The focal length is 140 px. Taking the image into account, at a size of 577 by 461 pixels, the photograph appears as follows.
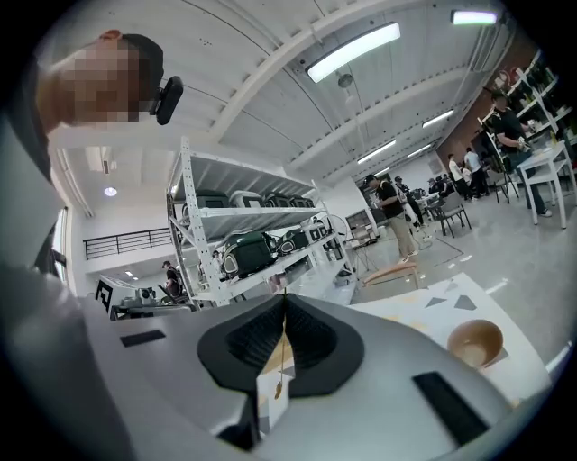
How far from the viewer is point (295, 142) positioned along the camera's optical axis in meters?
2.461

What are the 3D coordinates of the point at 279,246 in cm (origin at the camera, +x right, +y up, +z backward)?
(-10.4, -21.8, -153.5)

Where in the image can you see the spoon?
(281, 360)

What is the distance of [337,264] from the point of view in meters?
1.876

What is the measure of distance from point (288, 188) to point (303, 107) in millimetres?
1333

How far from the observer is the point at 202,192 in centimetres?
80.4

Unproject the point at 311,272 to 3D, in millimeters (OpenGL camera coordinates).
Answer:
(336, -677, -1955)

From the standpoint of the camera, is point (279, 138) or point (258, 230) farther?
point (279, 138)

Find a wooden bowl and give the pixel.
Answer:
[475,342]

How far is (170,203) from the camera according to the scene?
0.966 metres

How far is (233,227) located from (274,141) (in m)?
1.929

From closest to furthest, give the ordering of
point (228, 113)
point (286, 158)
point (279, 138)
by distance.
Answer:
point (228, 113) < point (279, 138) < point (286, 158)

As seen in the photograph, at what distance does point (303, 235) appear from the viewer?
5.153 feet

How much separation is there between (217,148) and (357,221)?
5.001 metres

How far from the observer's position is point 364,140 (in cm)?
307.1

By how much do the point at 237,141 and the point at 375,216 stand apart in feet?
18.028

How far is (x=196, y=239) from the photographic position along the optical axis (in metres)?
0.562

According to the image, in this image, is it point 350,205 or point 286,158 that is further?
point 350,205

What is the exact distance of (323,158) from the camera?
3405 mm
